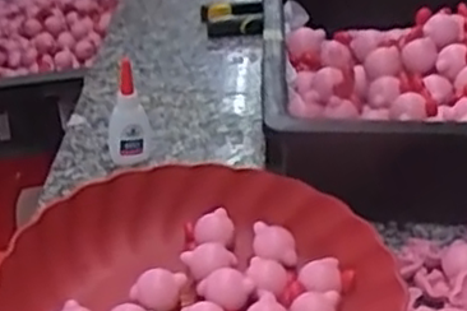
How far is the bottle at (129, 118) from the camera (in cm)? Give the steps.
Edges: (127, 57), (126, 165)
Actual size: about 8.8 cm
Apparent size = sqrt((127 - 126)^2 + (165 - 57)^2) = 108 px
Focal length: about 830 px
Distance = focal length * actual size / apparent size = 830 * 8.8 / 108 = 67.6 cm
